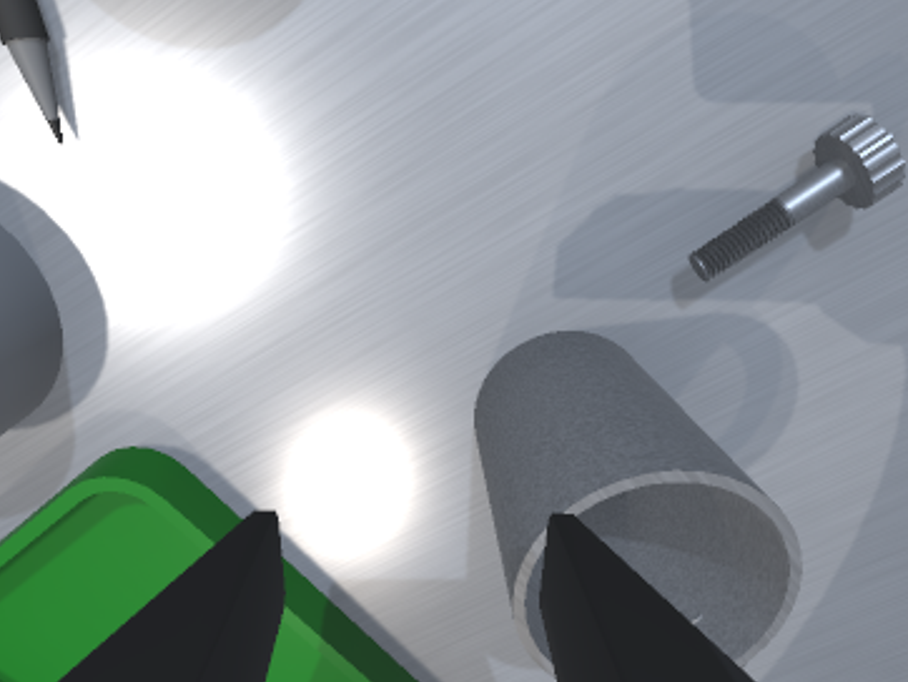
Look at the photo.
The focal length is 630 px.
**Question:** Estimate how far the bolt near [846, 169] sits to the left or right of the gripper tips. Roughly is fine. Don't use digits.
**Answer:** Right by fourteen centimetres

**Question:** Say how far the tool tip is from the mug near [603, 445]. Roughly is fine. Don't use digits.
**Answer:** Eight centimetres

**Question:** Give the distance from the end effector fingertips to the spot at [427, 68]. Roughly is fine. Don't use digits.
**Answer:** Eighteen centimetres

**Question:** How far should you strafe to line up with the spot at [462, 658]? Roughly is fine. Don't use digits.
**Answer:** Right by two centimetres

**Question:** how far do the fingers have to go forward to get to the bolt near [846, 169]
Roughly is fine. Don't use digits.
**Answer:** Fourteen centimetres

